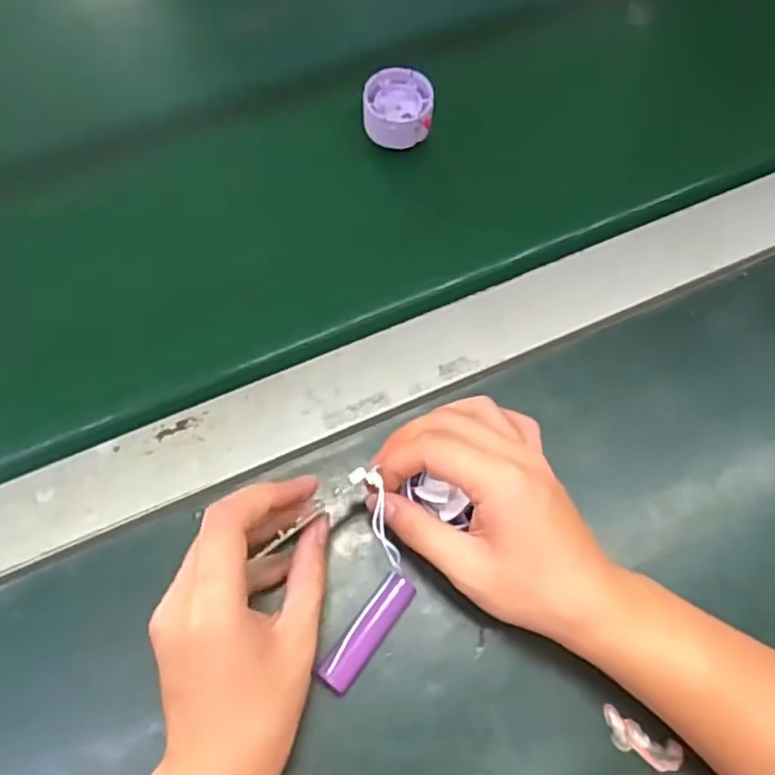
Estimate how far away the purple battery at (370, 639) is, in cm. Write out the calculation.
Opposite edges: (406, 580), (327, 686)
True size ≈ 7.1 cm
Size in pixels = sqrt((406 - 327)^2 + (686 - 580)^2) = 132 px
Focal length ≈ 700 px
Distance from the camera = focal length * true size / size in pixels = 700 * 7.1 / 132 = 37.7 cm
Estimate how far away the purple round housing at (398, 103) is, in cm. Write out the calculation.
Opposite edges: (398, 67), (398, 150)
True size ≈ 5.7 cm
Size in pixels = 150 - 67 = 83 px
Distance from the camera = focal length * true size / size in pixels = 700 * 5.7 / 83 = 48.1 cm
